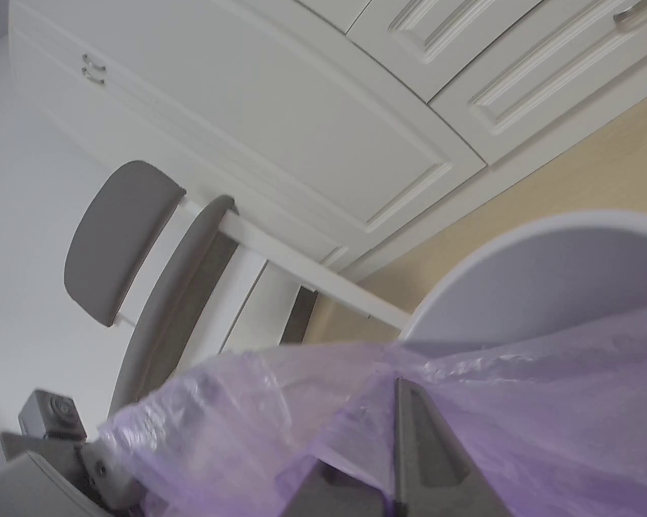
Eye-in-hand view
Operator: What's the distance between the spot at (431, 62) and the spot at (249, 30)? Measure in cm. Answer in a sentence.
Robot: It comes to 33.1 centimeters.
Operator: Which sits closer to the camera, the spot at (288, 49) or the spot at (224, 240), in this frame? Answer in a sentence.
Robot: It looks like the spot at (224, 240) is nearer.
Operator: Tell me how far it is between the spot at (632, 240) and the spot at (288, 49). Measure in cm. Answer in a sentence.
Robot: They're about 53.9 centimeters apart.
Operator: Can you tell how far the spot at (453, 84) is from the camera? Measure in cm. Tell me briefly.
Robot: 35.2 centimeters or so.
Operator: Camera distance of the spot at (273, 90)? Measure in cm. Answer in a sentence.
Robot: That's 47.5 centimeters.
